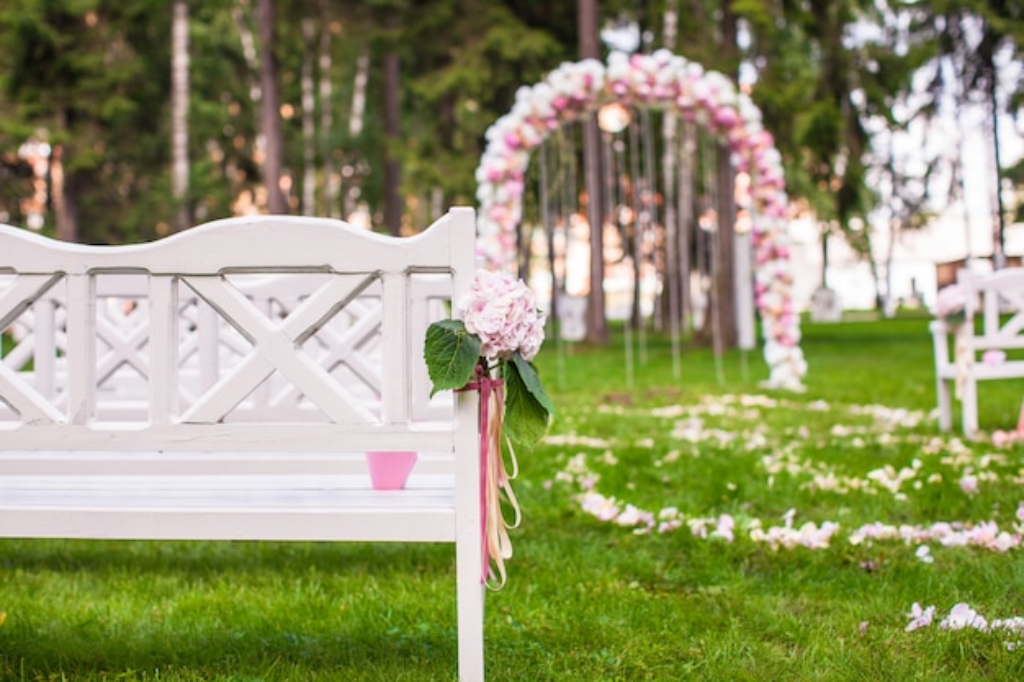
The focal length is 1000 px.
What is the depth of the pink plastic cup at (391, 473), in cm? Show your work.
Endpoints: (366, 458), (417, 458)
True size: about 12.8 cm
Apparent size = 417 - 366 = 51 px
Distance from the camera = focal length * true size / apparent size = 1000 * 12.8 / 51 = 251.0 cm
